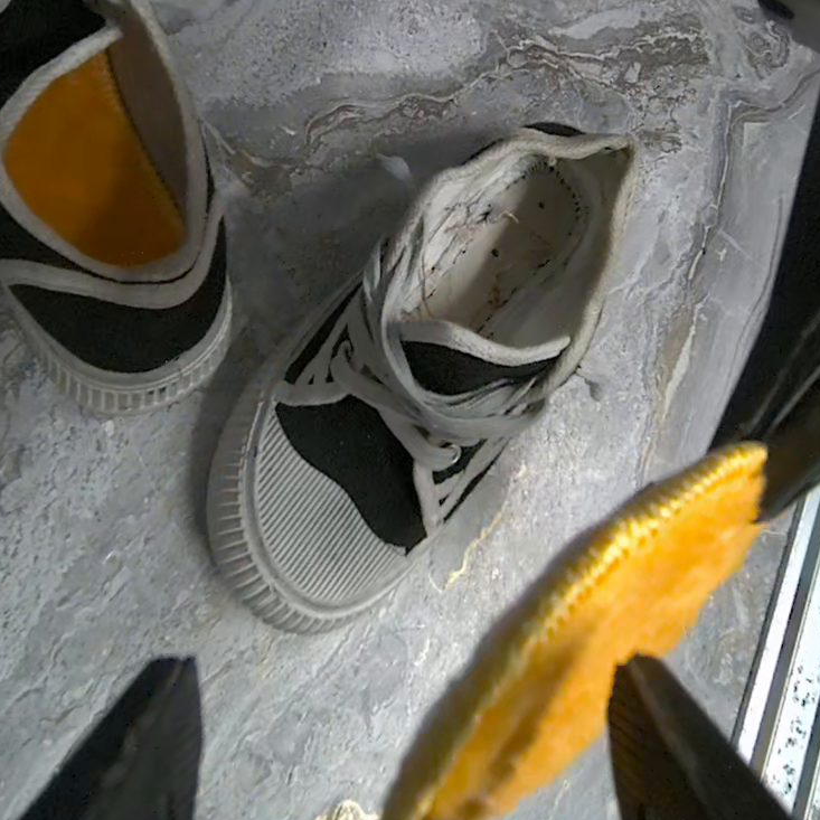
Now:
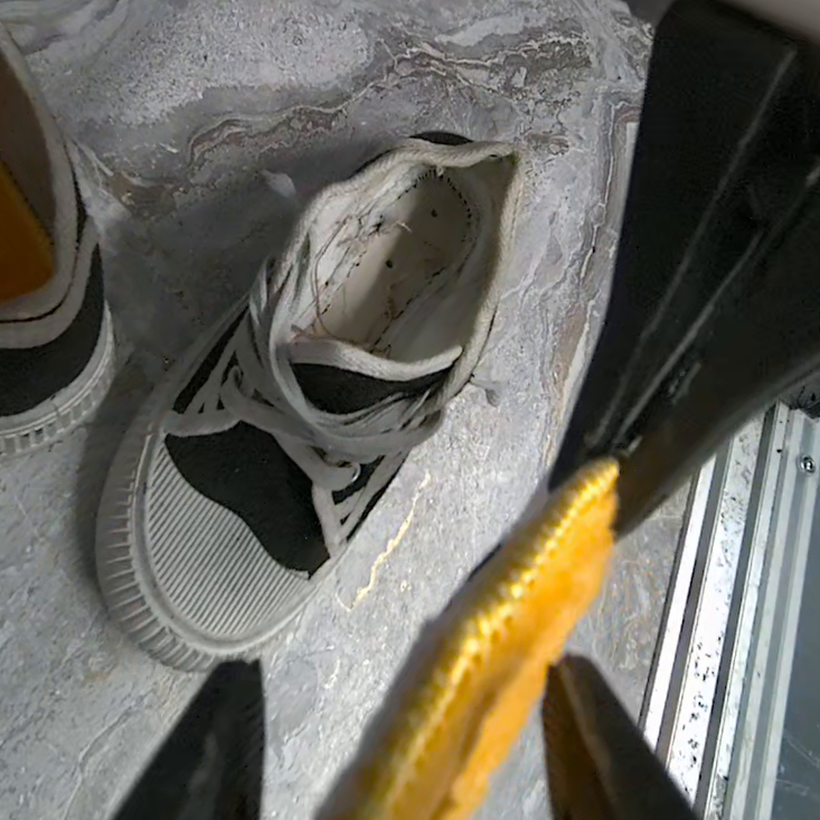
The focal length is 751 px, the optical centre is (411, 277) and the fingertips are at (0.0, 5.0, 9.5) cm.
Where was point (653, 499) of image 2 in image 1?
[786, 486]
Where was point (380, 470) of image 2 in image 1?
[481, 454]
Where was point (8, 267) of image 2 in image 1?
[142, 234]
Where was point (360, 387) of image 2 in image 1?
[468, 369]
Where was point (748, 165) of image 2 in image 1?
out of view
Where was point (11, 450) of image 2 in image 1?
[136, 405]
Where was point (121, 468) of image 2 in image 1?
[234, 431]
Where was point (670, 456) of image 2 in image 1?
[817, 445]
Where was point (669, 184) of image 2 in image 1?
out of view
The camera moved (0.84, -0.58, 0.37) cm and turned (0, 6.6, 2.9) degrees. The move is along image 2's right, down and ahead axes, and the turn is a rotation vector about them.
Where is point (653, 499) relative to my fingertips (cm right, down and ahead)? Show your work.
In image 1: (786, 486)
Lens distortion: small
Without the rotation = (786, 486) rotated by (0, -6.6, -2.9) degrees = (693, 460)
Parallax in x = 693 − 653 = 40 px
Pixels from centre = 693 − 411 = 282 px
Depth = (focal length × move right − pixels from centre × move ahead) / parallax = (751 × 0.84 − 282 × 0.37) / 40 = (630.84 − 104.34) / 40 = 526.5 / 40 = 13.2 cm
Right of the camera ≈ 4.3 cm
Down from the camera ≈ 3.7 cm
Offset = (right, down, depth) − fingertips = (4.3, 3.7, 13.2) − (0.0, 5.0, 9.5) = (4.3, -1.3, 3.7) cm
Is that point where the fingertips would close? no
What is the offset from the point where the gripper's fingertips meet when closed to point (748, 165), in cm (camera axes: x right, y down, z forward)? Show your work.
In image 1: out of view, so can't triangulate
Depth by eye ≈ 12.5 cm
Right of the camera ≈ 5.6 cm
Down from the camera ≈ -1.7 cm
Offset = (right, down, depth) − fingertips = (5.6, -1.7, 12.5) − (0.0, 5.0, 9.5) = (5.6, -6.7, 3.0) cm
Is that point where the fingertips would close? no
